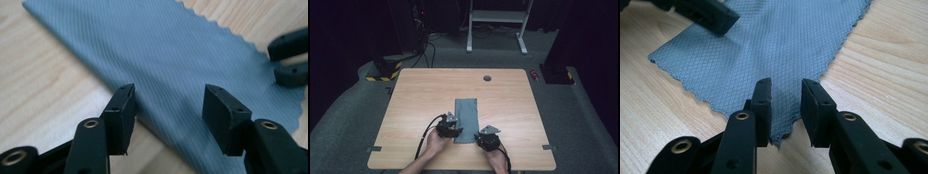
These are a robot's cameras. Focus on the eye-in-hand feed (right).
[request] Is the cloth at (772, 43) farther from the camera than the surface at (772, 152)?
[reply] yes
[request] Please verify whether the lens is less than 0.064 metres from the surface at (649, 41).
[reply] no
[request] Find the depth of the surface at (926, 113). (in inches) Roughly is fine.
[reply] 4
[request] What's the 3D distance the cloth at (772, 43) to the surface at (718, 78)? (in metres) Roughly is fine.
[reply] 0.06
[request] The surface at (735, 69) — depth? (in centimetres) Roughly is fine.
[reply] 11
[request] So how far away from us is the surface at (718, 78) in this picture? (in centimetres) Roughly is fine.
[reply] 11
